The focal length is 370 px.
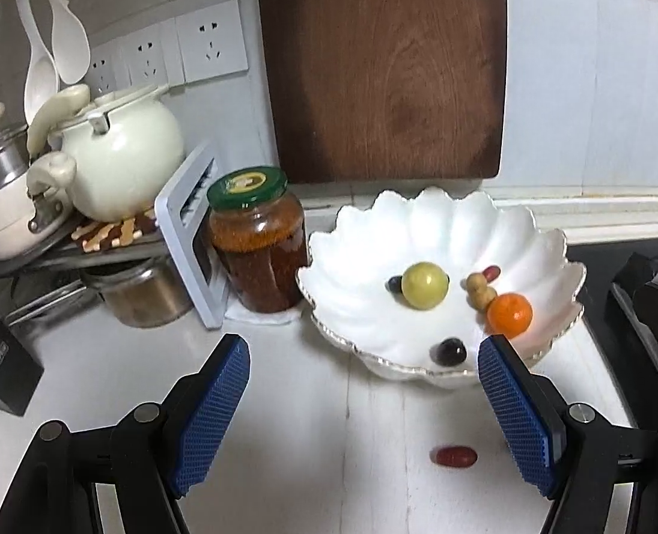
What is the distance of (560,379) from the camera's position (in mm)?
287

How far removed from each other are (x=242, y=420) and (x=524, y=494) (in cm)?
24.8

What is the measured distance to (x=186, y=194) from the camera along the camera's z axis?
1.122ft

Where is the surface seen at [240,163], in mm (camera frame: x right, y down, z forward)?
(-121, -137, 472)

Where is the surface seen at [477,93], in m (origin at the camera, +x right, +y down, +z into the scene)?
(0.162, -0.192, 0.353)

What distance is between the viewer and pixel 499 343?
10.4 centimetres

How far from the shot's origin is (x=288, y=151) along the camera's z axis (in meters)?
0.424

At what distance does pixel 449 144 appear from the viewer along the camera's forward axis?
395 mm

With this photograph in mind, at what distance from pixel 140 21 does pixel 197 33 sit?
9.0cm

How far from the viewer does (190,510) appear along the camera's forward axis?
0.797 feet

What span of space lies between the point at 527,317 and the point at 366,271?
189 mm

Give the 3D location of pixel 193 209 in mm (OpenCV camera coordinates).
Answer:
(-142, -57, 365)

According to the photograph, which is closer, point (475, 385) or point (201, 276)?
point (475, 385)

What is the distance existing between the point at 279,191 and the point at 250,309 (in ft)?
0.477

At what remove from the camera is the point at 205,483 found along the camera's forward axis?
263 millimetres

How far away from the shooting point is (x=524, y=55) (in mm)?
341

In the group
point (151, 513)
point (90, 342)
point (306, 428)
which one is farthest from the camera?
point (90, 342)

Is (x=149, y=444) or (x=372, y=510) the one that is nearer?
(x=149, y=444)

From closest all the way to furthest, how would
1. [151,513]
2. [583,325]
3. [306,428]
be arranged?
[151,513] → [306,428] → [583,325]

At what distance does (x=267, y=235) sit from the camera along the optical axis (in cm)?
35.1

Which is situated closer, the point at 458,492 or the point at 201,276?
the point at 458,492

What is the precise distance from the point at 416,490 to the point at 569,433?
219 millimetres

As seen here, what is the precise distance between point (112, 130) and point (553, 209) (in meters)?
0.560
